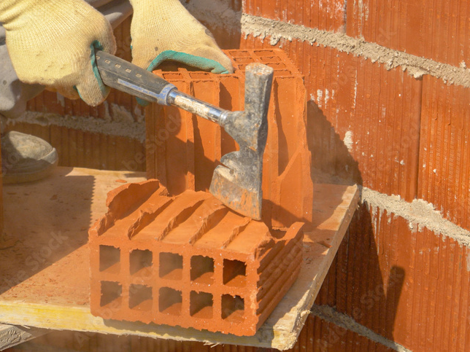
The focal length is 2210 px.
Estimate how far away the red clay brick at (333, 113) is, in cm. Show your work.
Edges: (239, 46), (420, 101)
True size ≈ 30.4 cm
Size in the image = √((420 − 239)² + (101 − 46)²) = 189 px
Distance = focal length × true size ÷ size in the image = 2210 × 30.4 ÷ 189 = 355.5 cm
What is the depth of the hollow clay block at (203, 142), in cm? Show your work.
Edges: (272, 48), (272, 227)
True size ≈ 27.0 cm
Size in the image = 227 − 48 = 179 px
Distance = focal length × true size ÷ size in the image = 2210 × 27.0 ÷ 179 = 333.4 cm
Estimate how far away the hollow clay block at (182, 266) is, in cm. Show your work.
Edges: (90, 257), (301, 257)
True size ≈ 29.3 cm
Size in the image = 301 − 90 = 211 px
Distance = focal length × true size ÷ size in the image = 2210 × 29.3 ÷ 211 = 306.9 cm
